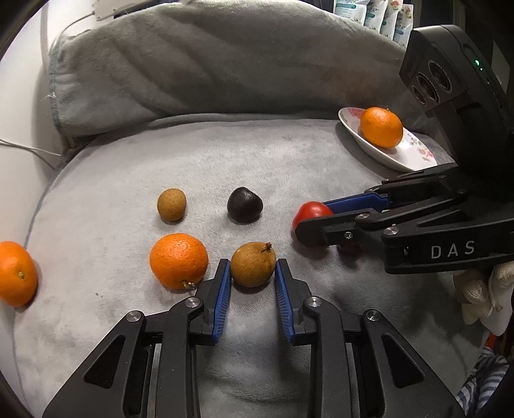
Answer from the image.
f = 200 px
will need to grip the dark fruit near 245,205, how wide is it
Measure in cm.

2.7

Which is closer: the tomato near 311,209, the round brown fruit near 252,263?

round brown fruit

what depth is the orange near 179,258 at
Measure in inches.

4.0

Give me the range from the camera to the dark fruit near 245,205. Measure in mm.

146

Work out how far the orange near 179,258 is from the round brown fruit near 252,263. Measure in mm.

41

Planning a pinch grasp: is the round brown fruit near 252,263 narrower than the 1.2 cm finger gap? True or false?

false

